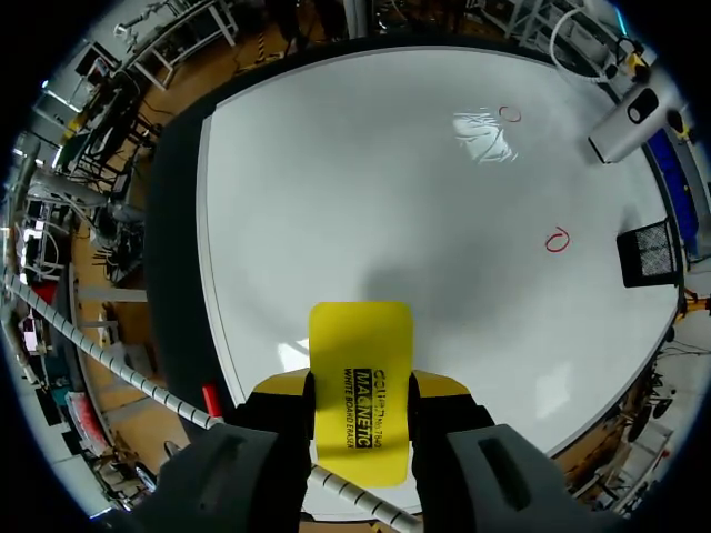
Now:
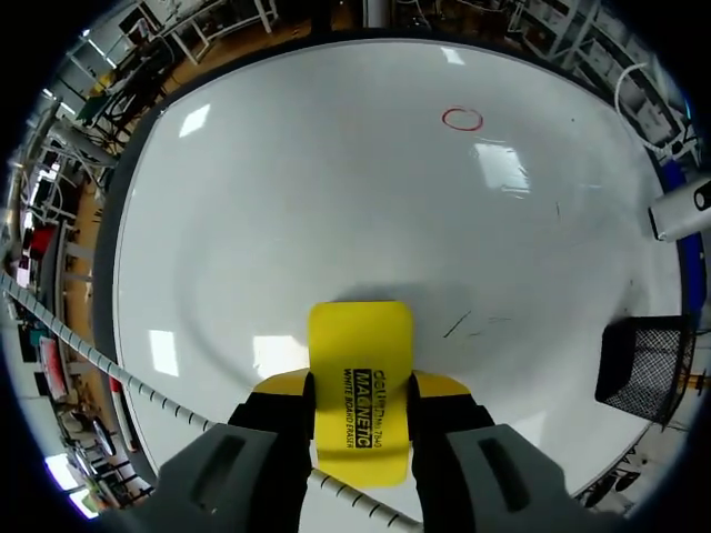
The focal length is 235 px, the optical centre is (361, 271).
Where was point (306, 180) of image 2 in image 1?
[439, 157]
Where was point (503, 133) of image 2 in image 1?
[533, 122]
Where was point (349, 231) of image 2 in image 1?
[481, 189]
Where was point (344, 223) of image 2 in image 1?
[477, 185]
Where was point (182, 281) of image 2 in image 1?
[343, 248]
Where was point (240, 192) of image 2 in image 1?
[386, 167]
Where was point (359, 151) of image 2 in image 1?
[465, 138]
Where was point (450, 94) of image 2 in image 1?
[496, 96]
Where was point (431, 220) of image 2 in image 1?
[518, 180]
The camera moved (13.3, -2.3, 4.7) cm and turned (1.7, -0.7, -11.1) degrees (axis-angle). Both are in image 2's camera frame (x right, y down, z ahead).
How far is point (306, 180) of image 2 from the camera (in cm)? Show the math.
Match in image 1: (439, 157)
Lens distortion: too large to triangulate
Estimated depth ≈ 14.8 cm
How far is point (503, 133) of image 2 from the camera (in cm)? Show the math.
Match in image 1: (533, 122)
Lens distortion: too large to triangulate
Estimated depth ≈ 14.3 cm
